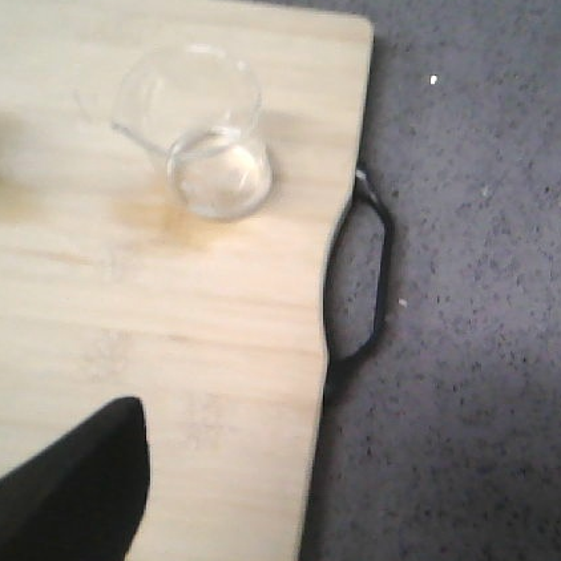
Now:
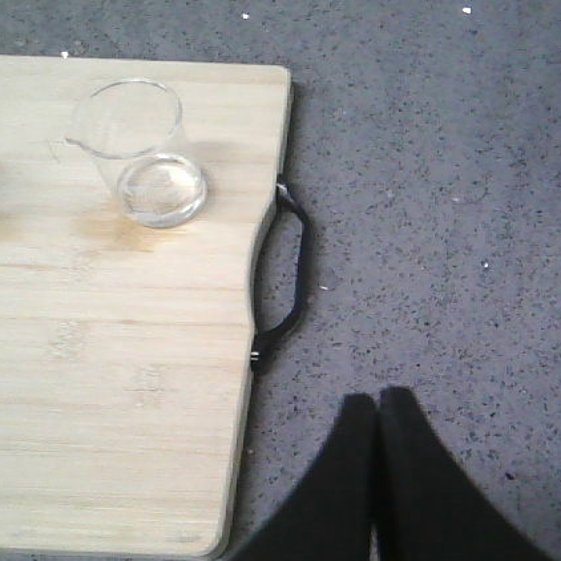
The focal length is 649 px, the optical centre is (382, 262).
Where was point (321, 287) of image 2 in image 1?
[401, 303]
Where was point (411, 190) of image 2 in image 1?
[511, 189]
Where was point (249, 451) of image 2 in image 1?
[315, 498]
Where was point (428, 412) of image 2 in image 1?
[522, 470]
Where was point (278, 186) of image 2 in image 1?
[357, 177]
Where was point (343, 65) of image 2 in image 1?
[434, 17]
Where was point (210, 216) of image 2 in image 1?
[276, 209]
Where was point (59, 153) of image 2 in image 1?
[95, 110]
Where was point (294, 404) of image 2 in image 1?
[367, 446]
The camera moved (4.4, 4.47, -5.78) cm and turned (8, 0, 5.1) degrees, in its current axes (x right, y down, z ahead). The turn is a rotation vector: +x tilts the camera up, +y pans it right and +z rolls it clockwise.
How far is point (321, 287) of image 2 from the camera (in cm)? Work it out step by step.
Match in image 1: (401, 303)
Lens distortion: small
Corrected for the turn = (401, 303) rotated by (-8, 0, -5.1) degrees = (409, 393)
Shift in y = 393 - 287 = 106 px
Pixels from centre = 393 - 262 = 131 px
Depth = (focal length * move down - pixels from centre * move ahead) / shift = (649 * 4.47 - 131 * (-5.78)) / 106 = (2901.03 - (-757.18)) / 106 = 3658.21 / 106 = 34.5 cm
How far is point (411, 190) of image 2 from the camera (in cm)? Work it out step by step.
Match in image 1: (511, 189)
Lens distortion: small
Corrected for the turn = (511, 189) rotated by (-8, 0, -5.1) degrees = (507, 269)
Shift in x = 507 - 411 = 96 px
Pixels from centre = 507 - 382 = 125 px
Depth = (focal length * move right - pixels from centre * move ahead) / shift = (649 * 4.4 - 125 * (-5.78)) / 96 = (2855.6 - (-722.5)) / 96 = 3578.1 / 96 = 37.3 cm
